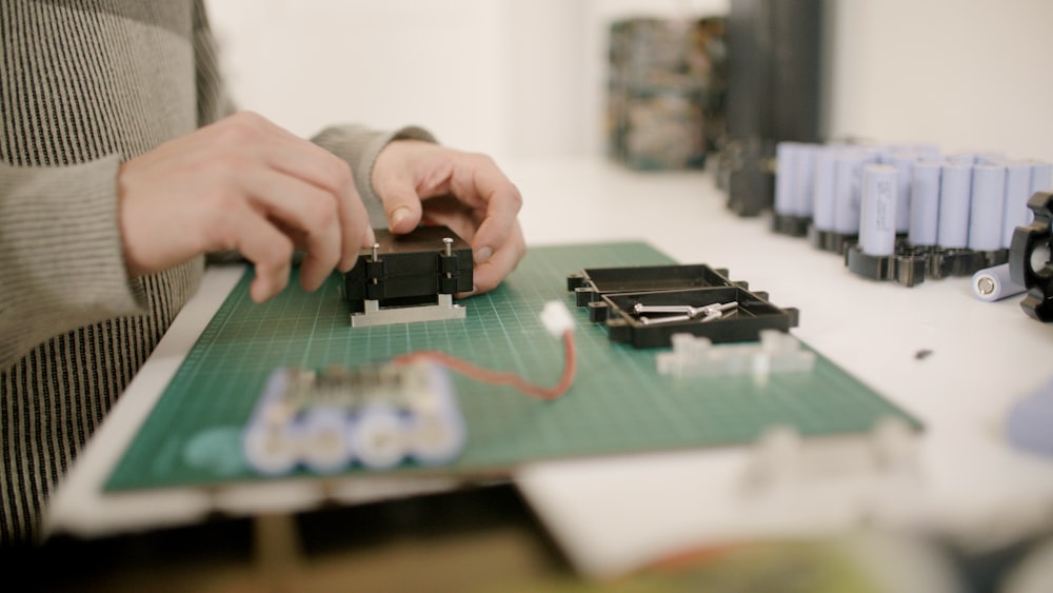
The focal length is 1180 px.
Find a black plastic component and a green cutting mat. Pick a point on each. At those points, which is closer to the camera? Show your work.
Black plastic component: at (676, 292), depth ≈ 54.4 cm
Green cutting mat: at (492, 414), depth ≈ 43.3 cm
Compare the depths: 43.3 < 54.4
Closer: green cutting mat
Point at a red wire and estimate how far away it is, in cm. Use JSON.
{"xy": [502, 375], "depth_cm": 47.0}
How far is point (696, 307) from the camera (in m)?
0.548
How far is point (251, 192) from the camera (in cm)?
45.6
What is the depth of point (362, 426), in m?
0.391
